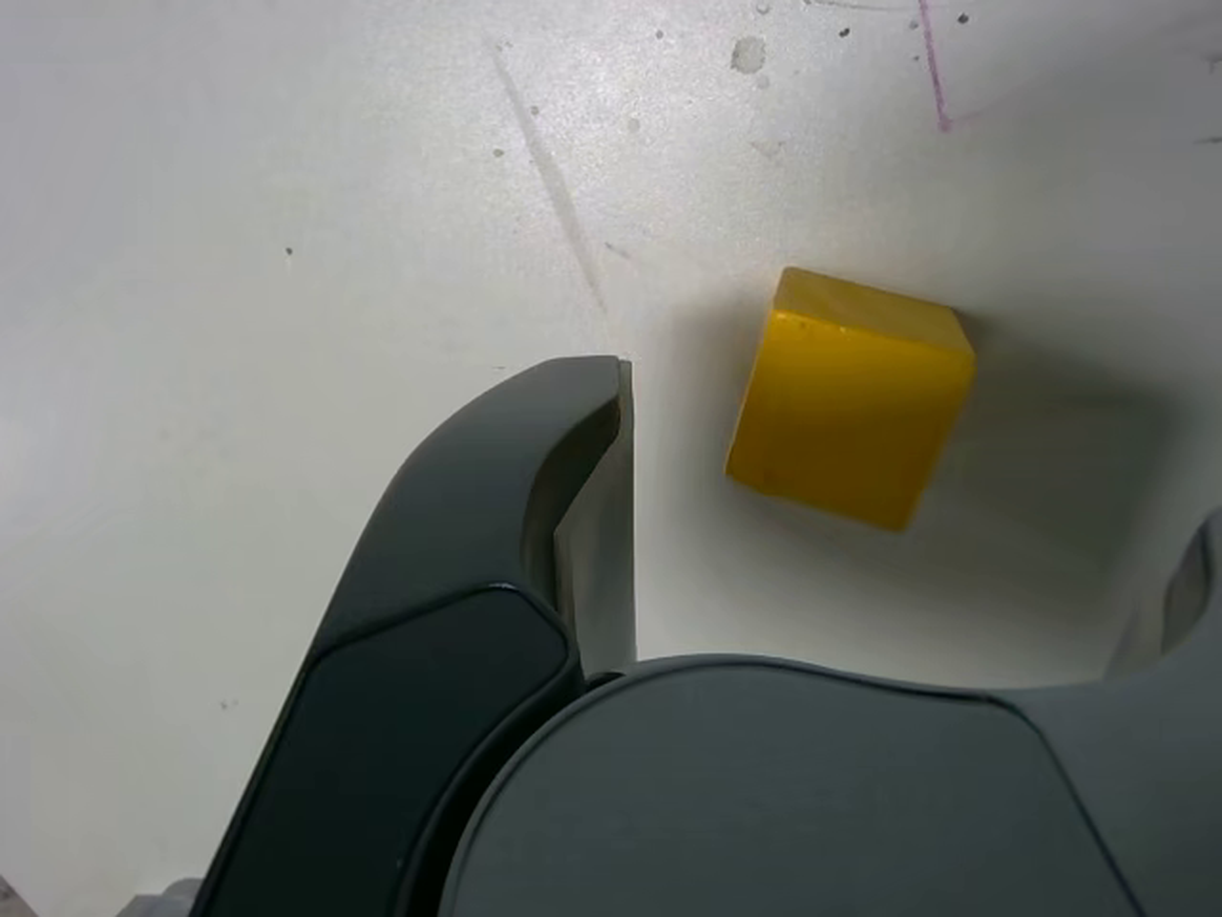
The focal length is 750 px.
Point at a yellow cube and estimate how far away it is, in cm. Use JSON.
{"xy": [863, 371], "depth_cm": 14.3}
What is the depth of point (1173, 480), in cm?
17.0
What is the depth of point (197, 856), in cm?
38.3
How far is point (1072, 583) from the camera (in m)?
0.19
